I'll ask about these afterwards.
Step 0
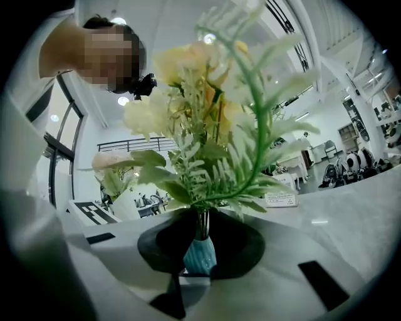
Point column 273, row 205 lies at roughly twenty-nine centimetres from the camera.
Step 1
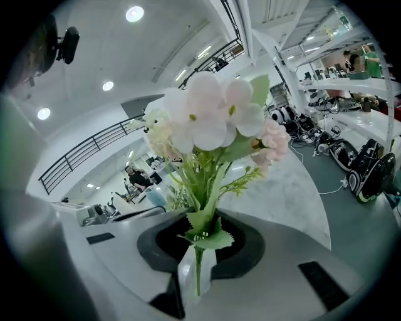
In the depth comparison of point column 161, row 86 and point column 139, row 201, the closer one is point column 139, row 201.
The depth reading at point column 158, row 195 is thirty-nine centimetres.
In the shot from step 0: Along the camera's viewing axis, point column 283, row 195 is twenty-seven centimetres out.
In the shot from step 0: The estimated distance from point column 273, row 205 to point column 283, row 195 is five centimetres.
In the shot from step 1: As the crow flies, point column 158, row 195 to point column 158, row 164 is one hundred fifty-two centimetres.
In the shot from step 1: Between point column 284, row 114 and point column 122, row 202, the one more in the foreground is point column 122, row 202.
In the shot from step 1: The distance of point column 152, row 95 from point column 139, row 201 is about seven hundred thirty-two centimetres.
